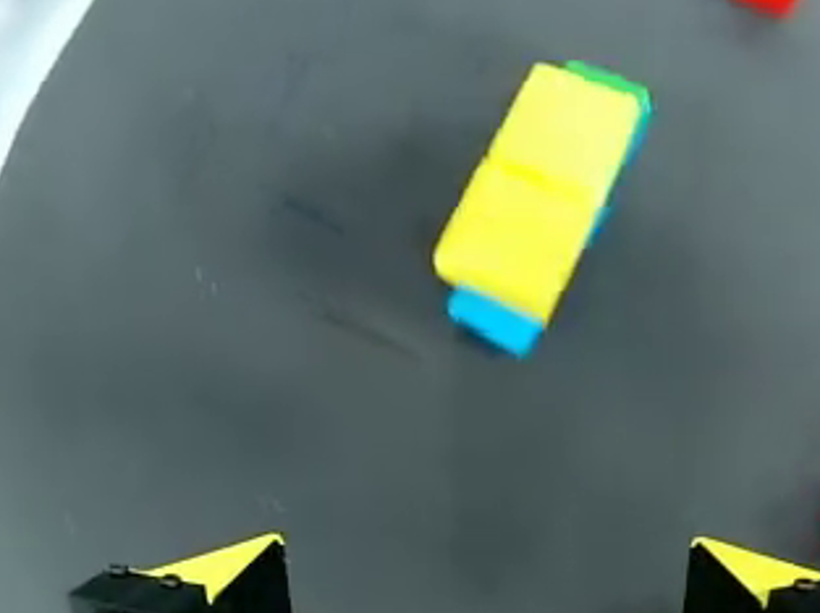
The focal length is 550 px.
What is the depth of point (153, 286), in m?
0.237
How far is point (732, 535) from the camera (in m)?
0.204
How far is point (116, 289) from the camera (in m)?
0.239
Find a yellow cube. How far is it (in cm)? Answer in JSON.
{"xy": [514, 239], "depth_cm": 13.2}
